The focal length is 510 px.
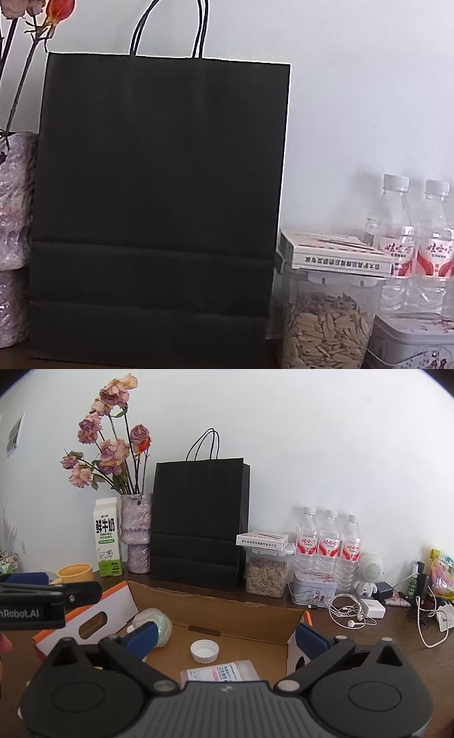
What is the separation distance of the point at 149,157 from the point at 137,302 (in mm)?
151

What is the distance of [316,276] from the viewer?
51.1cm

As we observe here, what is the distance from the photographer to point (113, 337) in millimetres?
515

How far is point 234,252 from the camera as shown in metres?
0.52

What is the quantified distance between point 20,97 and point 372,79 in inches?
17.27

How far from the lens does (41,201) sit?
19.97 inches

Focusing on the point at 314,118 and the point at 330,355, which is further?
the point at 314,118

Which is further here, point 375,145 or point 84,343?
point 375,145

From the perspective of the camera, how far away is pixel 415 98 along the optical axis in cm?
65.0

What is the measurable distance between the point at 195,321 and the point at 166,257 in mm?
75

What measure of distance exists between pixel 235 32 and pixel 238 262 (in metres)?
0.29

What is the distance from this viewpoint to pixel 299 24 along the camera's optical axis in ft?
2.07

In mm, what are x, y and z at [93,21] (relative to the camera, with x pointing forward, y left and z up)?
(605, 160, 209)

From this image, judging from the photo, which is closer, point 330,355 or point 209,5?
point 330,355

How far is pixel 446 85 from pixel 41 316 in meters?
0.59

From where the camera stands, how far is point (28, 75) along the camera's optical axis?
58.0cm

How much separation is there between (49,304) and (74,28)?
339mm

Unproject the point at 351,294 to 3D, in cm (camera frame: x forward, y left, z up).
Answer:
(53.1, -13.5, -11.5)

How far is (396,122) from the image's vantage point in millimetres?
649

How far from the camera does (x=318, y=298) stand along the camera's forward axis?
533mm

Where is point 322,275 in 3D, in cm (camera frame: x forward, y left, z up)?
(50.9, -9.9, -9.0)
